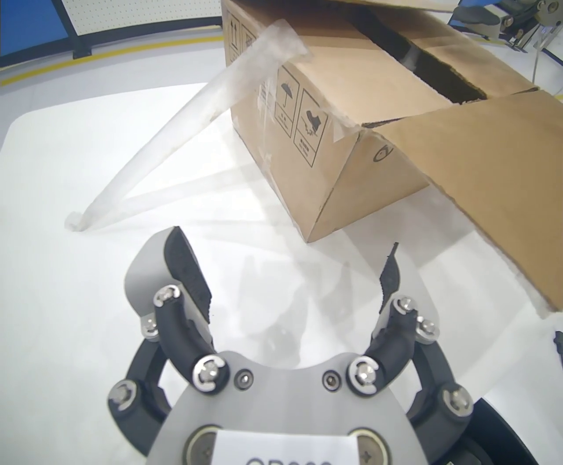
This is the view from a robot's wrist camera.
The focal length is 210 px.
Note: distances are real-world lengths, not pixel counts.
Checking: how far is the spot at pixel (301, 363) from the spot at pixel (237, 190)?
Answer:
21.6 centimetres
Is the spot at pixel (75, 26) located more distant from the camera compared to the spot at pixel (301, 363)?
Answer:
Yes
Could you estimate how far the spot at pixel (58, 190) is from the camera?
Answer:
25.3 centimetres
